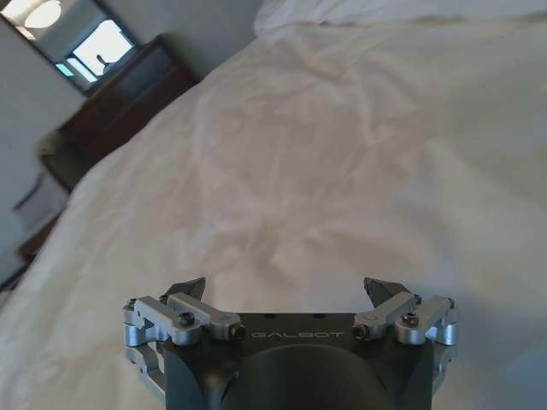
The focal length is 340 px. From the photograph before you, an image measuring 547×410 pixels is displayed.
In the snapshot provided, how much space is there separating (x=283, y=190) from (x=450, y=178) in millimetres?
194

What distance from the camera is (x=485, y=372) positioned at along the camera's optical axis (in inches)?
6.24

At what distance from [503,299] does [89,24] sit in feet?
11.49

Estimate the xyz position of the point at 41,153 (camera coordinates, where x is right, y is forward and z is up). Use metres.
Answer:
(-1.757, 2.550, 0.419)

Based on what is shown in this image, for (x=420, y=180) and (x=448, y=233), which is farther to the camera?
(x=420, y=180)

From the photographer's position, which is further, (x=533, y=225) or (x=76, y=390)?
(x=76, y=390)

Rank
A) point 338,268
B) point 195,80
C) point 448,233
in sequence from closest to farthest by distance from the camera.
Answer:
point 448,233
point 338,268
point 195,80

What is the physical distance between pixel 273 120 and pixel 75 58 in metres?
3.15

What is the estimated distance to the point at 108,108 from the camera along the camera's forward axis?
2.74 m

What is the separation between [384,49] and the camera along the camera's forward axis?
444 millimetres

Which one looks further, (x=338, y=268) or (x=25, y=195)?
(x=25, y=195)

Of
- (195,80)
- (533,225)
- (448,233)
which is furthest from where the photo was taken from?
(195,80)

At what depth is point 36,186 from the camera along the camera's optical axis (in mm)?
3309

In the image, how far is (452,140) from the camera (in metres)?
0.26

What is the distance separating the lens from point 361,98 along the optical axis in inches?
16.25

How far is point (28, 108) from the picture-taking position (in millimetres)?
3025

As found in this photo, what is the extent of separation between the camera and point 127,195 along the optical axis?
772 millimetres

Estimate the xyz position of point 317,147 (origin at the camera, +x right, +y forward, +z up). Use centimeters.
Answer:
(5.8, 41.1, 7.4)

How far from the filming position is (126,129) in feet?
9.33

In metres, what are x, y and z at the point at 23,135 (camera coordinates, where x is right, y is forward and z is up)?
(-2.321, 3.121, 0.683)

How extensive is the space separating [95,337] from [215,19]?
3193 millimetres

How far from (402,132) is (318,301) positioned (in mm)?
176

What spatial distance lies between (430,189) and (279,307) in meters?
0.14
